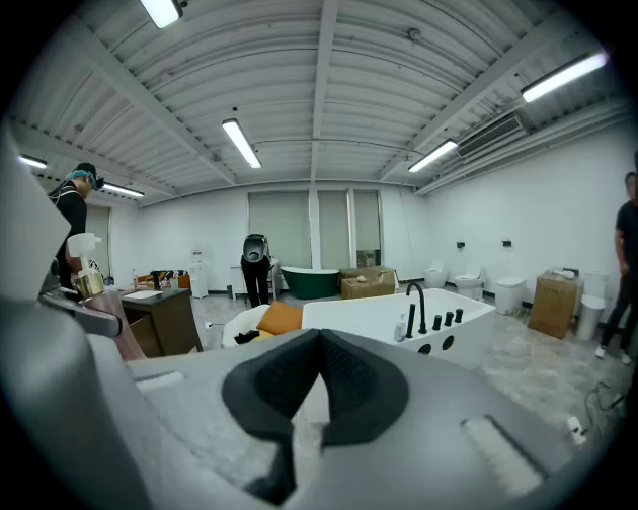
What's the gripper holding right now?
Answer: Nothing, it's empty.
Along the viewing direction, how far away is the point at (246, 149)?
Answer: Around 1.88 m.
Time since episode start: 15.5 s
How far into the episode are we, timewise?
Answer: We're 15.5 s into the episode.
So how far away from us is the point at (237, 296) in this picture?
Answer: Around 3.27 m.
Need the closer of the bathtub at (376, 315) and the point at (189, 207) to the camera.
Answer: The bathtub at (376, 315).
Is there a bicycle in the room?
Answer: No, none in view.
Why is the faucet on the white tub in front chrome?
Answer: It isn't chrome, the faucet on that tub is black.
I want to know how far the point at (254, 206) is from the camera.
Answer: Around 3.64 m.
